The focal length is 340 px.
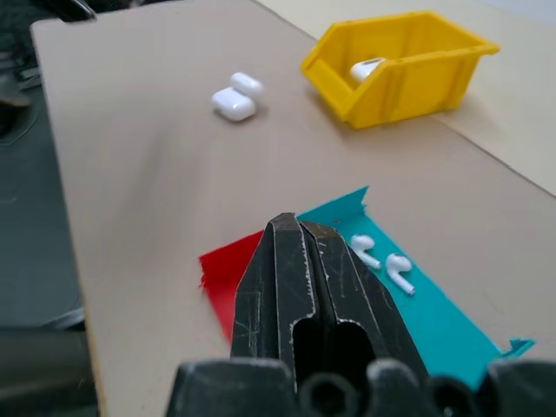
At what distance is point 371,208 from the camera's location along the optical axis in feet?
0.95

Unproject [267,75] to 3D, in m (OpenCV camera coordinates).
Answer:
(-0.010, -0.179, 0.461)

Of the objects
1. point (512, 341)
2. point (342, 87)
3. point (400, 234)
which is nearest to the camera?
point (512, 341)

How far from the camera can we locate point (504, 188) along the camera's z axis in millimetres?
309

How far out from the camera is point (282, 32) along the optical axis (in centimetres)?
57.6

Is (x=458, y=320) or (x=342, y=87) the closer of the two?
(x=458, y=320)

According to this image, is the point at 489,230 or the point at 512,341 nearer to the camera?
the point at 512,341

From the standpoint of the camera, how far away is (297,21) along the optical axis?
0.61 metres

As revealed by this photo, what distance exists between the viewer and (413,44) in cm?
42.7

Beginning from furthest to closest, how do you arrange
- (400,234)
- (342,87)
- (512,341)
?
(342,87)
(400,234)
(512,341)

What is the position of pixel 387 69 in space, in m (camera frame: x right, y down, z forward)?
(0.105, -0.130, 0.318)

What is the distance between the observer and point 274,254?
0.231ft

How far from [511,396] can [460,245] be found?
24.7cm

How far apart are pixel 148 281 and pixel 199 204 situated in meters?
0.08

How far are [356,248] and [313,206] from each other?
5.7cm

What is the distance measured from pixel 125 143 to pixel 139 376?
24.2 centimetres

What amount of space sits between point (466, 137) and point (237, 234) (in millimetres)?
267

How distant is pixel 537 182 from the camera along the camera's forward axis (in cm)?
31.3

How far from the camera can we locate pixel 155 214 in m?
0.29

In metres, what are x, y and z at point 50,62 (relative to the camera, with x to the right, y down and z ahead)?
(-0.325, -0.212, 0.493)

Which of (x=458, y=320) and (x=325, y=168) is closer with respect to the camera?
(x=458, y=320)

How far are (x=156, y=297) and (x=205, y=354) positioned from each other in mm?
54

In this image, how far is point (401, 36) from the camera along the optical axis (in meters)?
0.42
